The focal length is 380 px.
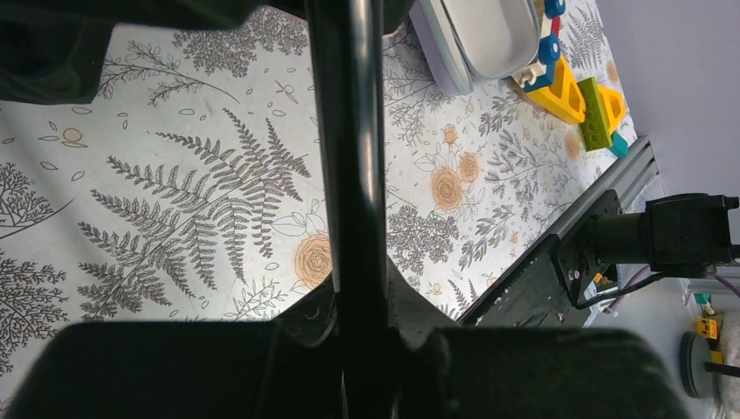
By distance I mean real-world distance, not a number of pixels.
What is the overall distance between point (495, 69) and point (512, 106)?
63mm

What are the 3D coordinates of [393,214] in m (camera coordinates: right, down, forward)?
(0.018, 0.001, 0.311)

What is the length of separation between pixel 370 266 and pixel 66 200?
0.623 feet

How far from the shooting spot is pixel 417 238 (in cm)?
32.4

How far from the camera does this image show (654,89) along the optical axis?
0.625 metres

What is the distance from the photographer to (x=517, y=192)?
41.6 centimetres

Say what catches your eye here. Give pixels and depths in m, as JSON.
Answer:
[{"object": "tablecloth", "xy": [174, 201], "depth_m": 0.217}, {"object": "toy bricks", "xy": [576, 96], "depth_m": 0.492}]

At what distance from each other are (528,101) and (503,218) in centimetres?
15.9

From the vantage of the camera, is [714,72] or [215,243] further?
[714,72]

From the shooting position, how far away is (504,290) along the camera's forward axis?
383 millimetres

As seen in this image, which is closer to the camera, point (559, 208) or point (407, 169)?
point (407, 169)

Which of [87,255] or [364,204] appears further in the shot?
[87,255]

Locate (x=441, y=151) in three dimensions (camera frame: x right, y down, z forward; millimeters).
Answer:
(66, -58, 353)

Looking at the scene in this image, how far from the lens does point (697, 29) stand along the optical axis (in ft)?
1.827

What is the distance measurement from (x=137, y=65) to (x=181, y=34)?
3.5 centimetres

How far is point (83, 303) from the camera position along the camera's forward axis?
7.40 inches

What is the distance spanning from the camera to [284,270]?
25.2 cm

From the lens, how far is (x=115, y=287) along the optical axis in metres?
0.196
